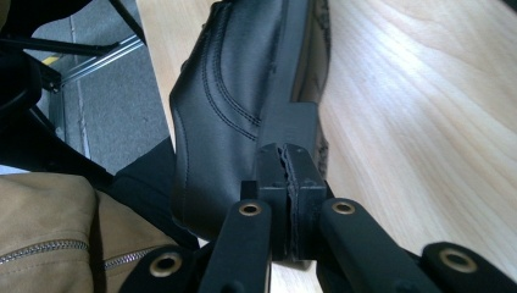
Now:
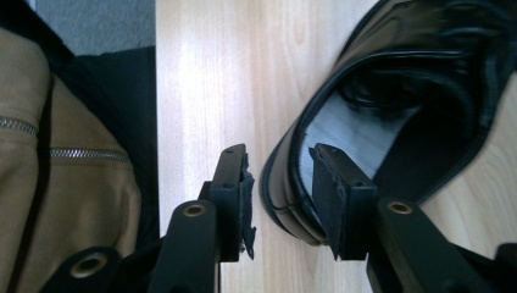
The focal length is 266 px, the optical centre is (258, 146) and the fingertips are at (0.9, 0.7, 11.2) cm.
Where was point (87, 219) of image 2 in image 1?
out of view
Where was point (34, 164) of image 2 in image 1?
[88, 278]
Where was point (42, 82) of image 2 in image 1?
[87, 202]
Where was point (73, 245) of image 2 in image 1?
out of view
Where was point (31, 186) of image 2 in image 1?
out of view
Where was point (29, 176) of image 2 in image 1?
[84, 291]
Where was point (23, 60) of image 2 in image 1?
[71, 190]
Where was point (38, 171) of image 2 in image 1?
[93, 285]
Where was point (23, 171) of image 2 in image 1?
[78, 287]
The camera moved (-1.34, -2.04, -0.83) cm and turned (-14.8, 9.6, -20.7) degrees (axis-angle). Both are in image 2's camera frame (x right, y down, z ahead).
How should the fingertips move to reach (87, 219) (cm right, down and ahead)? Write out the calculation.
Match in image 1: out of view, so can't triangulate
Depth: about 24.2 cm
Right of the camera: about -15.7 cm
Down from the camera: about 6.7 cm
Offset = (right, down, depth) - fingertips = (-15.7, 6.7, 24.2) - (0.9, 0.7, 11.2) = (-16.6, 6.0, 13.0) cm
Between the fingers? no
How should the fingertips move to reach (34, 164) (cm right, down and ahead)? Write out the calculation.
Match in image 1: (88, 278)
Lens distortion: small
With the camera's turn undone = (88, 278) rotated by (14.8, -9.6, 20.7) degrees = (4, 135)
Disparity in x = 4 - 34 = -30 px
Pixels from centre = 4 - 258 = -254 px
Depth = (focal length * move right - pixels from centre * move ahead) / disparity = (266 * (-1.34) - (-254) * (-0.83)) / (-30) = (-356.44 - 210.82) / (-30) = -567.26 / (-30) = 18.9 cm
Right of the camera: about -16.1 cm
Down from the camera: about 1.3 cm
Offset = (right, down, depth) - fingertips = (-16.1, 1.3, 18.9) - (0.9, 0.7, 11.2) = (-17.0, 0.6, 7.7) cm
Between the fingers? no
